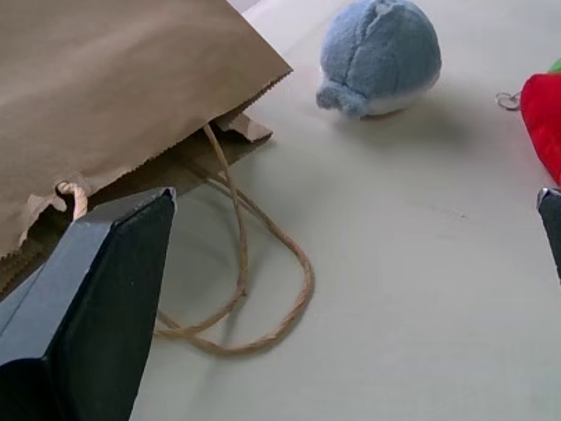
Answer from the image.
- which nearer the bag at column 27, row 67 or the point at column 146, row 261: point at column 146, row 261
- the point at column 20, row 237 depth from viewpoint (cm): 21.0
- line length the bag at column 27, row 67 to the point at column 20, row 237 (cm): 8.2
